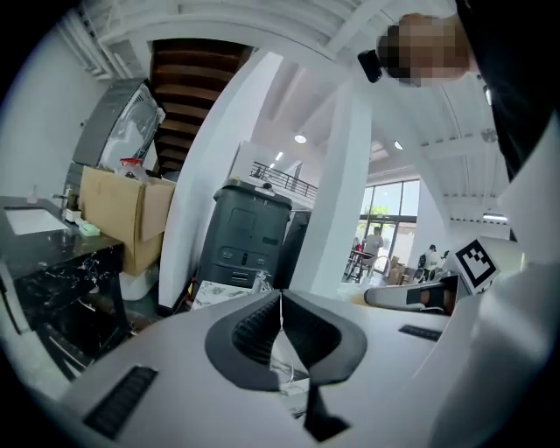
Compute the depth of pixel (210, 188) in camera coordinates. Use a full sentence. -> Seen from the camera, pixel (210, 188) lies at a depth of 105.5 centimetres.
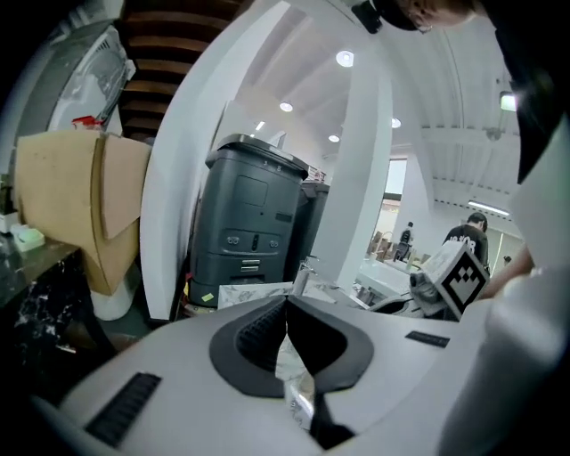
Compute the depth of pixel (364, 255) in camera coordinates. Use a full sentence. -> Seen from the camera, pixel (364, 255) lies at a depth of 70.9 centimetres.
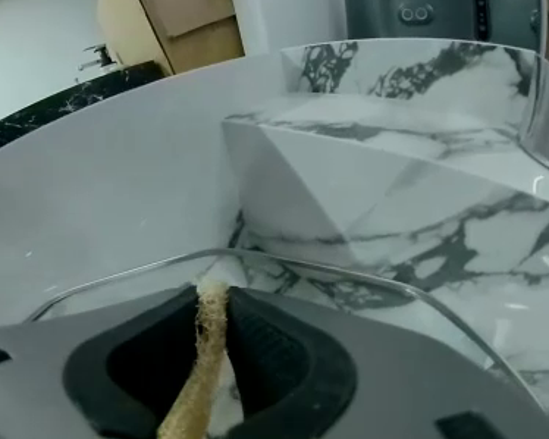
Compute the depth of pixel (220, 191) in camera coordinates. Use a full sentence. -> Seen from the camera, pixel (220, 191) lies at a depth of 18.3 centimetres.
